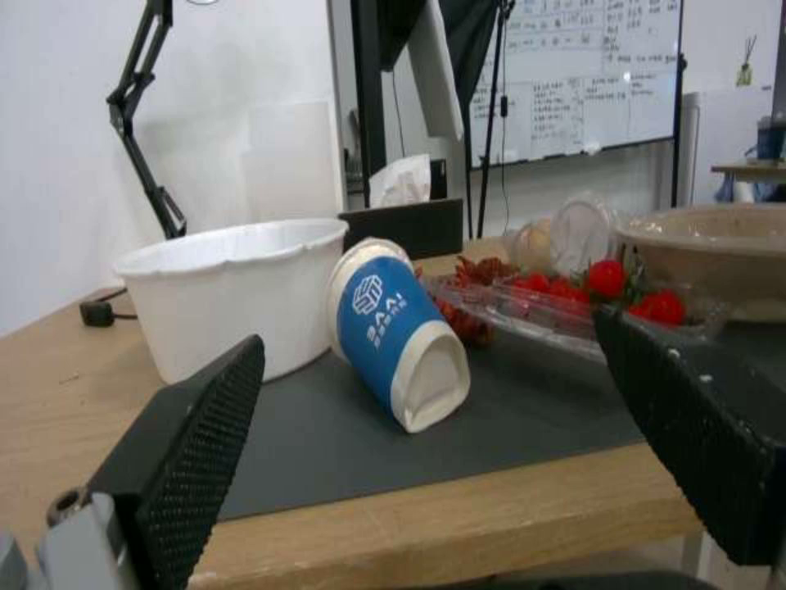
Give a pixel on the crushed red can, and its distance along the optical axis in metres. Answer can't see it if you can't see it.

can't see it

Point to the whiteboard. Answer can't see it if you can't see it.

(573, 74)

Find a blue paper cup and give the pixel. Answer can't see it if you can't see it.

(399, 340)

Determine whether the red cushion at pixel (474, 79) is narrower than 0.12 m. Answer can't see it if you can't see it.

can't see it

